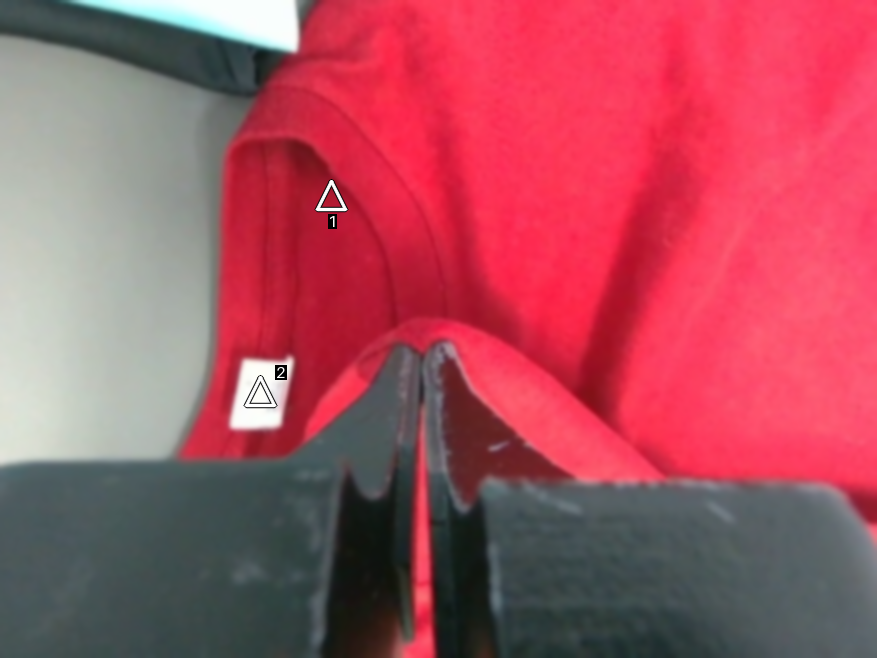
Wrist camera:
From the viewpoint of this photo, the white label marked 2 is 8.8 in away.
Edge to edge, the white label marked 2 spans 0.7 in.
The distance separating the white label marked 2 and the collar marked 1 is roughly 2.9 in.
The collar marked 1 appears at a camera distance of 8.7 in.
